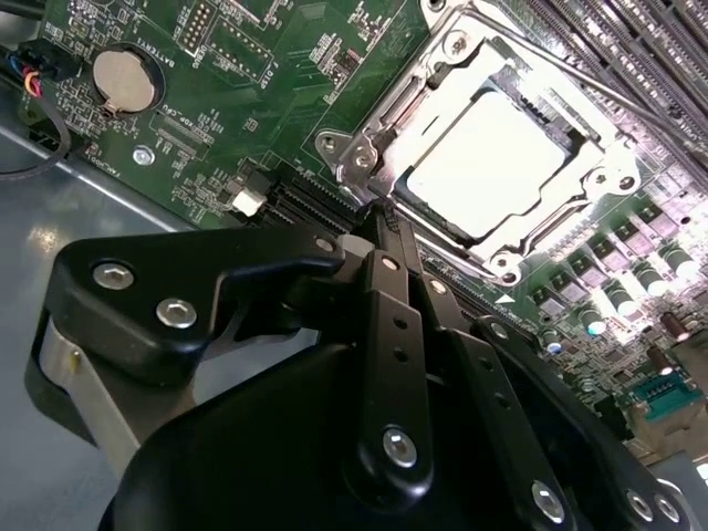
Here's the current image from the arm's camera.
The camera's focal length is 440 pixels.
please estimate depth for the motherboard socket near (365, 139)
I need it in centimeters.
15.0 centimeters
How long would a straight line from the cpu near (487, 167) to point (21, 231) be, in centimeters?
17.8 centimeters
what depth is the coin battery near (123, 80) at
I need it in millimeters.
143 millimeters
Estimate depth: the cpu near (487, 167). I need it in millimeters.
151 millimeters
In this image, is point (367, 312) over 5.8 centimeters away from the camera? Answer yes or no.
Yes
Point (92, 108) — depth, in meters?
0.155 meters
